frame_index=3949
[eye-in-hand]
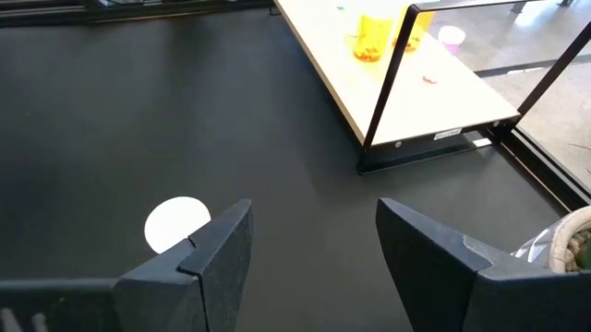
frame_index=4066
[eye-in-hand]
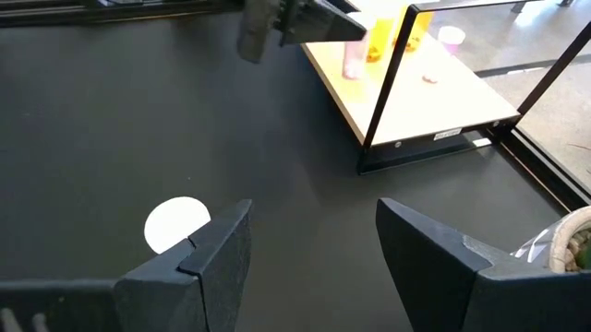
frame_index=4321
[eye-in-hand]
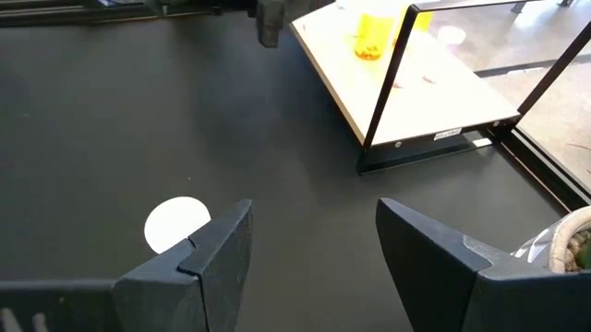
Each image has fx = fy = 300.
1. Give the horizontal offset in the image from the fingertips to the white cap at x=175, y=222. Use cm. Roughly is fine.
12 left
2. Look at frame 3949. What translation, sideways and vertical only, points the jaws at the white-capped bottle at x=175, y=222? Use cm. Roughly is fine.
12 left; 9 down
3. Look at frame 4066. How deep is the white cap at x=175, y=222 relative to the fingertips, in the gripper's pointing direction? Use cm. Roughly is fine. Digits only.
15
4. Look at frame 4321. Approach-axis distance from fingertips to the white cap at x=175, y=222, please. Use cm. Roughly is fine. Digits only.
15
